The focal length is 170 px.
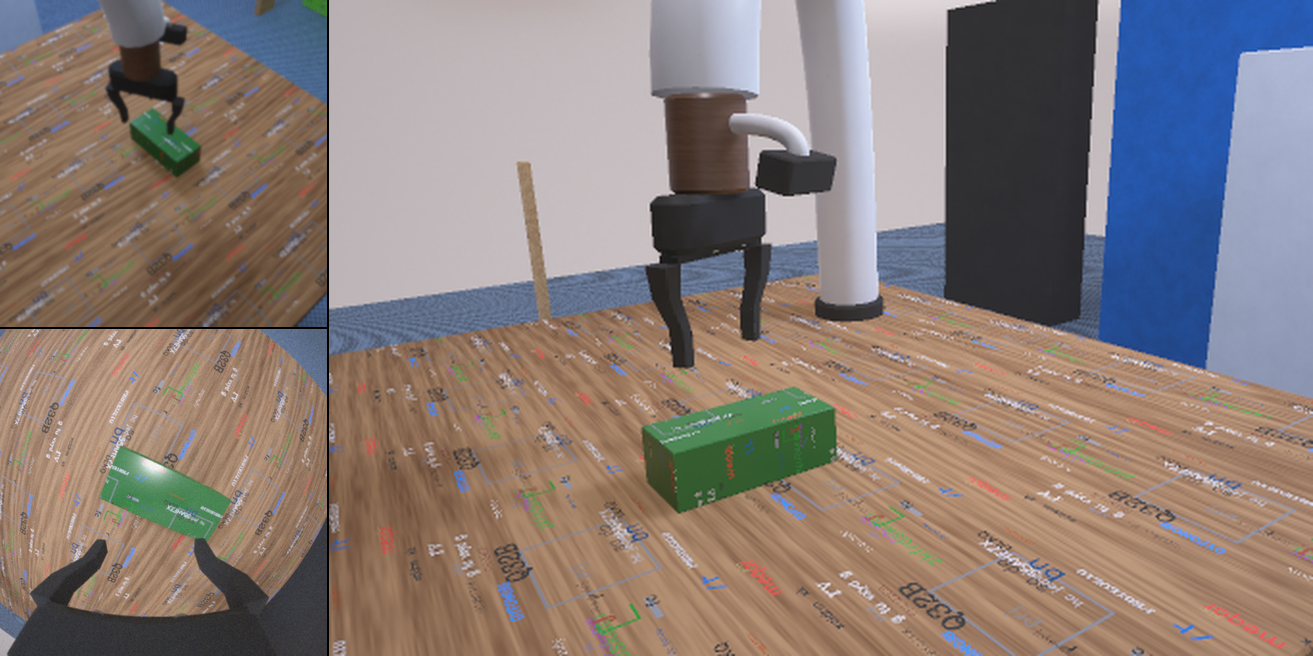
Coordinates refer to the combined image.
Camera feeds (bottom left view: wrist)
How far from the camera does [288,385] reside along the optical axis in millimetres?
180

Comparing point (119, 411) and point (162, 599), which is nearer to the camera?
point (119, 411)

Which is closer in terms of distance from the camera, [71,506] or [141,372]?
[141,372]

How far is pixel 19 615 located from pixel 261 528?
684 millimetres

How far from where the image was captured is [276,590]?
11.10 inches

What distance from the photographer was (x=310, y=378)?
0.17 metres

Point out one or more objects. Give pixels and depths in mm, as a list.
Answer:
- box [163,495]: 164 mm

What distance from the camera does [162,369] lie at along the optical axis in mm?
172

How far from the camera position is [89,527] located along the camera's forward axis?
0.703 ft

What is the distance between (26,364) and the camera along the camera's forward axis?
14.5 centimetres

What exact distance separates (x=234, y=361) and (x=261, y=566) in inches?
13.66

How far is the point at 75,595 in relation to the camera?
0.809ft

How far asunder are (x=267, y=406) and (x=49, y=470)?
326mm

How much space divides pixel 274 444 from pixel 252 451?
1.73 inches

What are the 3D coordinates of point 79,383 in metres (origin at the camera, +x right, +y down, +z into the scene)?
(-0.110, -0.145, 0.168)

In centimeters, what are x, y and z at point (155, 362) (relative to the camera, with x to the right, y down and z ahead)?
(-1.0, -16.7, 16.9)

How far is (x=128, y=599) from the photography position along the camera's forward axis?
0.25 meters

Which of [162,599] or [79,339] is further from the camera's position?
[162,599]
